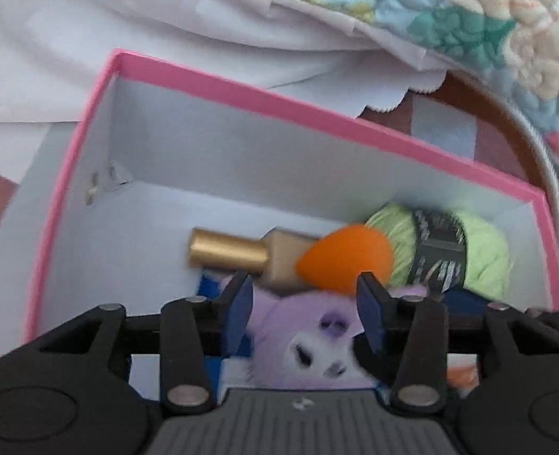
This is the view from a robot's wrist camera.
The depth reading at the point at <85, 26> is 0.19 metres.
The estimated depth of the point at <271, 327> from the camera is 0.20 metres.
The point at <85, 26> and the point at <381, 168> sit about 0.20 metres from each other.
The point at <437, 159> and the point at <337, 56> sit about 0.12 metres from each other.
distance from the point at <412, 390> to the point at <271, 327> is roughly 0.14 metres
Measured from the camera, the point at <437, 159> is 0.21 metres away.
